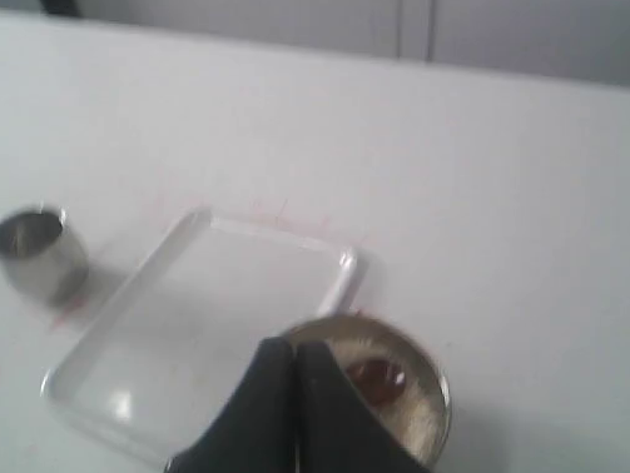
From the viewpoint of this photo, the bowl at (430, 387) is 452 mm away.
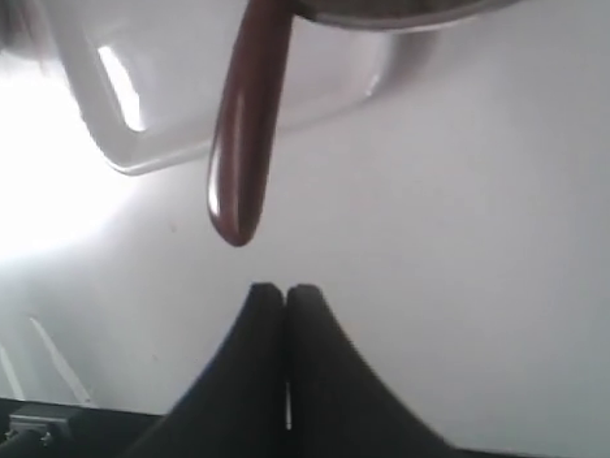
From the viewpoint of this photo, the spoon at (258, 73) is 146 mm away.
